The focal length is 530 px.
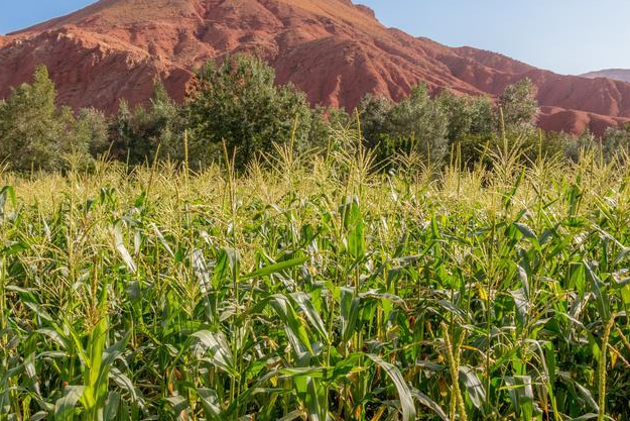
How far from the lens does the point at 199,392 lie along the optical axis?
1.74 m

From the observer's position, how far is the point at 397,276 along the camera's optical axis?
2683mm

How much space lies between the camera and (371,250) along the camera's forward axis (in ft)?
10.4

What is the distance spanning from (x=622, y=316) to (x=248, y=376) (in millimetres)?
1856

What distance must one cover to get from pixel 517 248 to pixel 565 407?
86 cm

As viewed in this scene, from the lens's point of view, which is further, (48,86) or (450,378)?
(48,86)

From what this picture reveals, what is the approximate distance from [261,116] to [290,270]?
74.4 feet

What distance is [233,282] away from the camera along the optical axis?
2.04 m

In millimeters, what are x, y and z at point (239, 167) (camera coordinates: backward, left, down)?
(-23206, 3308, -1854)

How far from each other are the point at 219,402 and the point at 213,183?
5708 millimetres

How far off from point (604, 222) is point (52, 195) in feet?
19.6

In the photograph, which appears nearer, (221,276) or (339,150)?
(221,276)

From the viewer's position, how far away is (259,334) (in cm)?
248

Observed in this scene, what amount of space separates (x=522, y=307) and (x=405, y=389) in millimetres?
718

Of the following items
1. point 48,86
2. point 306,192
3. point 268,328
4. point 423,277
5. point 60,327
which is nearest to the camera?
point 60,327

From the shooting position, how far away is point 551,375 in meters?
2.13

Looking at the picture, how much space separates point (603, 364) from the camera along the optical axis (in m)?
1.11

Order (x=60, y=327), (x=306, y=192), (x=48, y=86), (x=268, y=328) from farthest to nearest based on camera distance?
1. (x=48, y=86)
2. (x=306, y=192)
3. (x=268, y=328)
4. (x=60, y=327)

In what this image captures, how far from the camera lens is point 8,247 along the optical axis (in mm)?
2891

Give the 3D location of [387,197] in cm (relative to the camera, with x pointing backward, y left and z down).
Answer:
(-500, -66, -11)

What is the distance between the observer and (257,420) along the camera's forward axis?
207cm

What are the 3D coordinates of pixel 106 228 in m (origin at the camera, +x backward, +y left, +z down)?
(-3.03, 1.21, 0.11)

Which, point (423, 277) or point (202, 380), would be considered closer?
point (202, 380)
